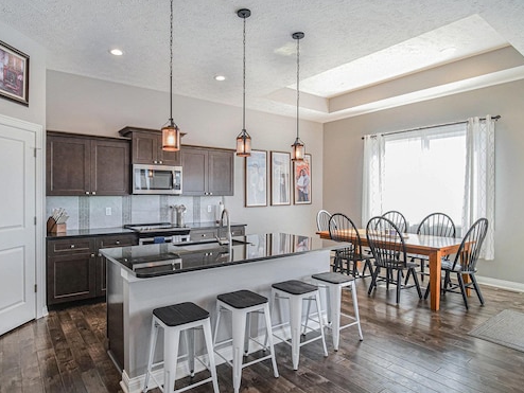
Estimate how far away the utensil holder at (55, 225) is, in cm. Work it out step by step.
Opposite edges: (46, 226), (66, 226)
Physical size: about 24.5 cm
Size in pixels = 66 - 46 = 20 px
Focal length: about 340 px
Depth = focal length * physical size / size in pixels = 340 * 24.5 / 20 = 416.5 cm
